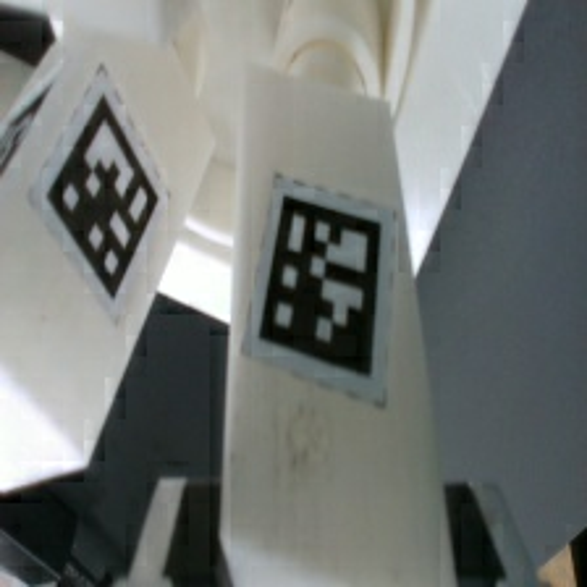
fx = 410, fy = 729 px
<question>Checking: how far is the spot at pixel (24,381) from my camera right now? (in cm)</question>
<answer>8.4</answer>
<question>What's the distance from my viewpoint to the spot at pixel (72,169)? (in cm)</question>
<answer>9.2</answer>
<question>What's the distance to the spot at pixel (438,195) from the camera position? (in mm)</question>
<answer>127</answer>
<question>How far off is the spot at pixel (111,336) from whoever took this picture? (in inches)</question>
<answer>3.9</answer>
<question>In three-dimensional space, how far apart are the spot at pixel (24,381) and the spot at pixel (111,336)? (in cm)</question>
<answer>1.9</answer>
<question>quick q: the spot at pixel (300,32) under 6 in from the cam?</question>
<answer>yes</answer>
